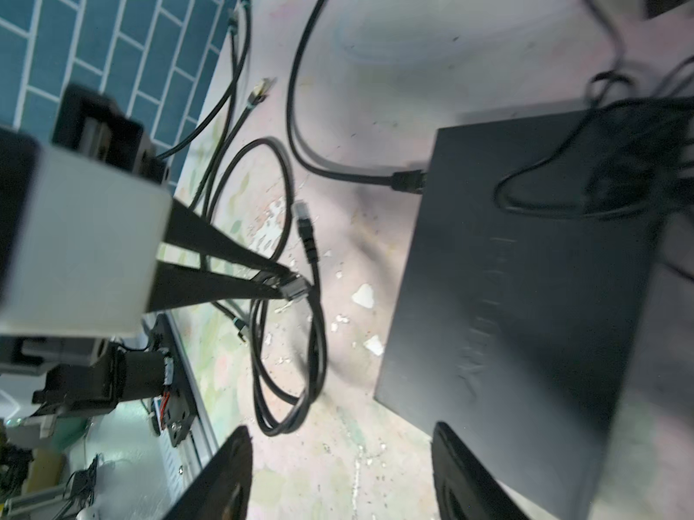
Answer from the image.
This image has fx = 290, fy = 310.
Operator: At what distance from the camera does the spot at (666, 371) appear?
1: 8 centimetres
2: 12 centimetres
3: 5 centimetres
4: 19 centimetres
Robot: 2
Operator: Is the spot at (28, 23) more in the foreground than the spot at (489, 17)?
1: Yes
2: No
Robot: 2
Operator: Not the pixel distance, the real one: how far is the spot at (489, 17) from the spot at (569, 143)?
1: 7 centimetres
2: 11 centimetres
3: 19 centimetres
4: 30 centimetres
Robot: 2
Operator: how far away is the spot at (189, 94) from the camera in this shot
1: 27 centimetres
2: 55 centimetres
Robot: 2
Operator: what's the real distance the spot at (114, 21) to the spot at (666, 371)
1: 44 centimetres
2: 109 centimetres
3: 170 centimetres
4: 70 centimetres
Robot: 4
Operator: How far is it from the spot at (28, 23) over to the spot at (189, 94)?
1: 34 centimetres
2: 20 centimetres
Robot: 2
